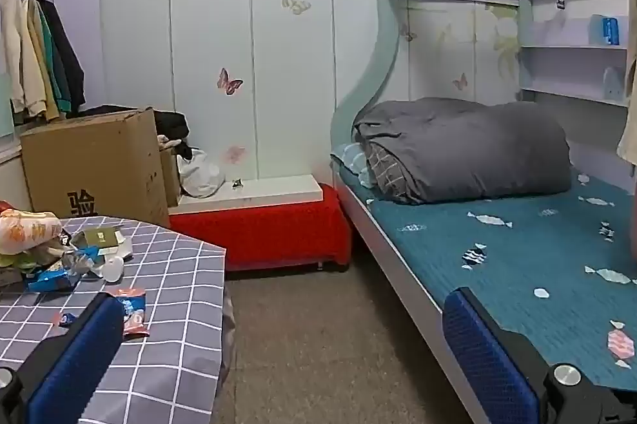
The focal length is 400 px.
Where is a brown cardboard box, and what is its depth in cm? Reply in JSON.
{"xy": [171, 181], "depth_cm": 169.5}
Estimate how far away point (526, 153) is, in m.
1.33
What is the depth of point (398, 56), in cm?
190.1
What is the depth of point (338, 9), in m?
1.82
